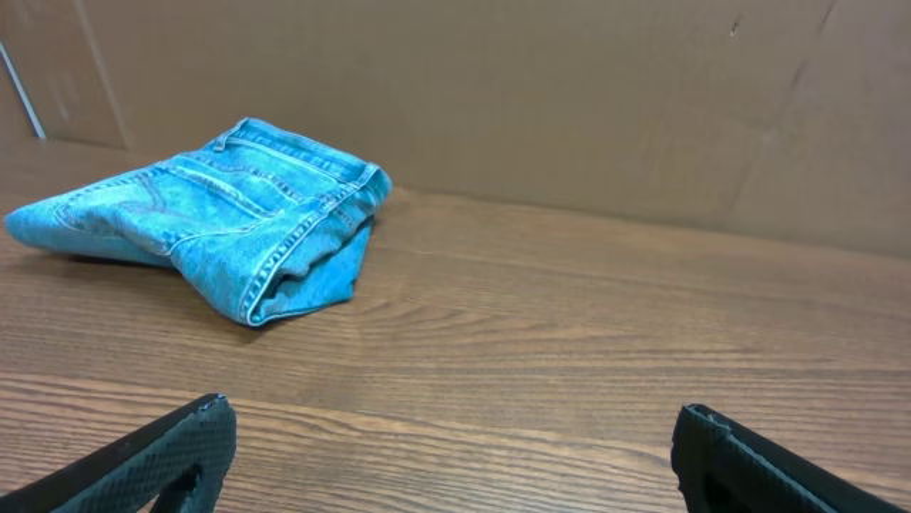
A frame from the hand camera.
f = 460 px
Tool tip moves 740 mm along its heading. Still short of the blue cloth at (x=248, y=213) afterwards? Write 1 for yes and 0 for no. -> 0
Side of the waistband at (x=343, y=166) with respect to the end effector: left or right? Tell me briefly. -> left
How far the fingers are from the stitched back pocket at (x=162, y=205)? Tell me briefly. -> The stitched back pocket at (x=162, y=205) is 370 mm away.
How far do I shift left or right to line up with the blue cloth at (x=248, y=213)? Tell me briefly. -> It's 181 mm to the left.
how much further does the gripper need to advance to be level with the waistband at (x=343, y=166)
Tell me briefly. -> 397 mm ahead.
